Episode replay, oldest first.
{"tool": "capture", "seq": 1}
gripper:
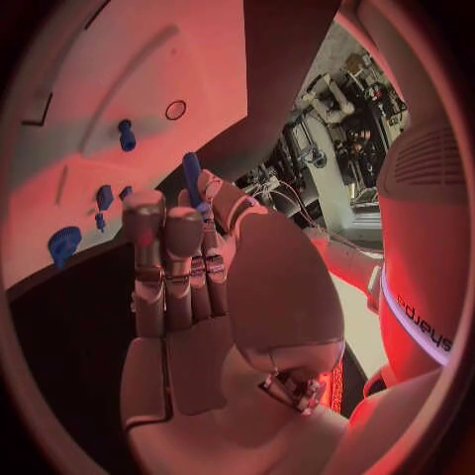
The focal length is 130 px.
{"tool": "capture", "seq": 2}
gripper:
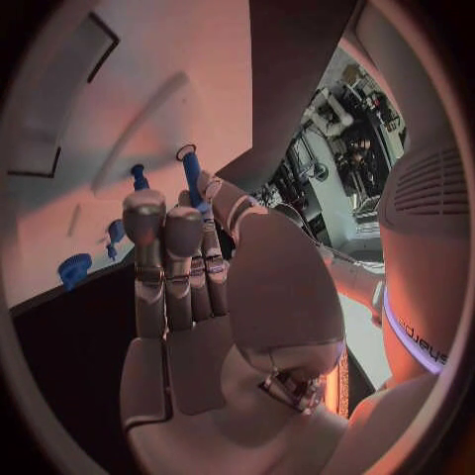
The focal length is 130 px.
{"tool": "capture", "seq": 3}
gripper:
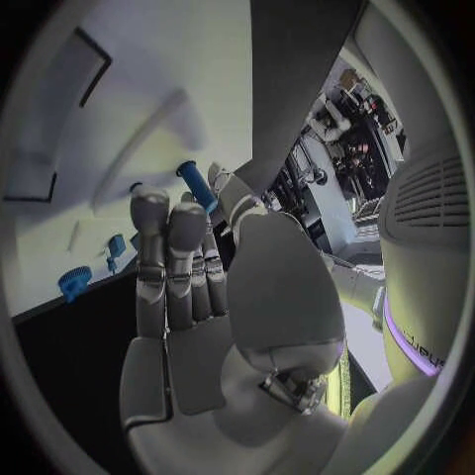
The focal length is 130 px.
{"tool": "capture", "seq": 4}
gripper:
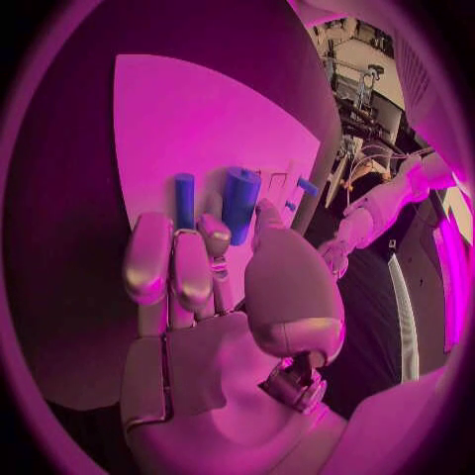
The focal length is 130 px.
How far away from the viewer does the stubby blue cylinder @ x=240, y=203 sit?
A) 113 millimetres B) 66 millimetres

A)

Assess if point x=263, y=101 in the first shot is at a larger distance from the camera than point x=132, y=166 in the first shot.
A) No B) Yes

B)

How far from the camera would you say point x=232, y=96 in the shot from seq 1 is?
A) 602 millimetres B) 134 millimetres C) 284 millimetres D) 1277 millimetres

B)

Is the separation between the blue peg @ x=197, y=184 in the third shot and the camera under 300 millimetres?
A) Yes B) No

A)

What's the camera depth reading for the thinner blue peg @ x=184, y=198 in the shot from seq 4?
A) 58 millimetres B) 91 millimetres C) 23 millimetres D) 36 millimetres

B)

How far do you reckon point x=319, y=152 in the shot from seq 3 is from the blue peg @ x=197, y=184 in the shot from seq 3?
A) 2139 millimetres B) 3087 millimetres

B)

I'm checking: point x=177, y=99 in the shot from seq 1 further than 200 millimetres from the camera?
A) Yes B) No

B)

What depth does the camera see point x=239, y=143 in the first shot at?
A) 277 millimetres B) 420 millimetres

A)

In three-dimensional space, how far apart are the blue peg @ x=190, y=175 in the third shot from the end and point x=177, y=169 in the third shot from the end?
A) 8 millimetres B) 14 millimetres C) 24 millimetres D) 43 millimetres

D)

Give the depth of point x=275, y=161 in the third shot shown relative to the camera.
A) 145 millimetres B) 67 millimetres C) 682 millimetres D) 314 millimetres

D)

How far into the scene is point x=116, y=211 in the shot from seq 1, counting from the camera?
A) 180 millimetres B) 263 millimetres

A)

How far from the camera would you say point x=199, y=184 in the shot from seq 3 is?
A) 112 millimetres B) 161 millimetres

A)

